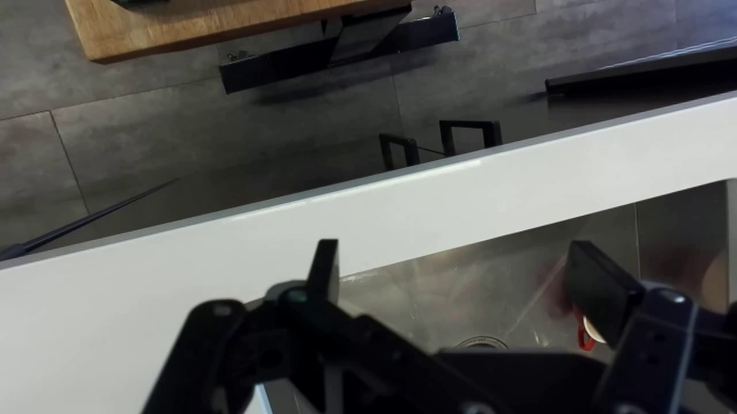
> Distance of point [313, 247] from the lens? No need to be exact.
16 inches.
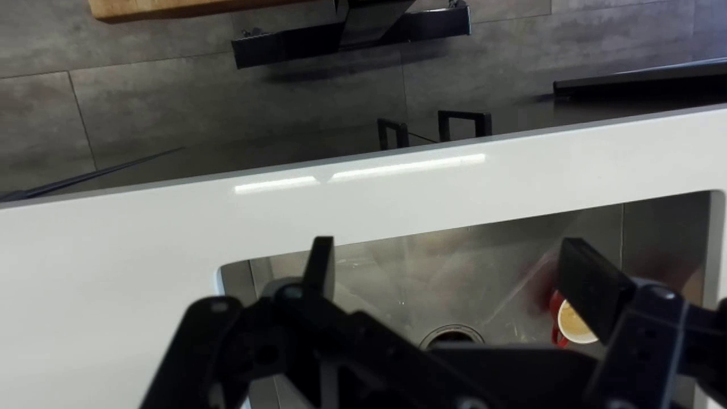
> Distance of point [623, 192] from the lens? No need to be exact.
18 inches.
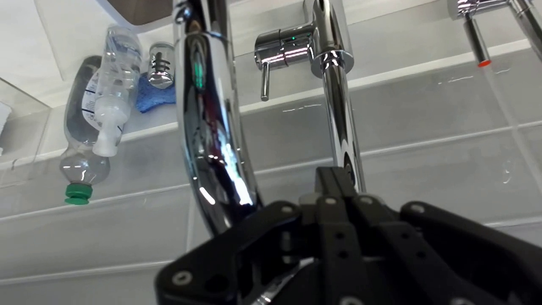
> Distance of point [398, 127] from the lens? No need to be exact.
15 inches.
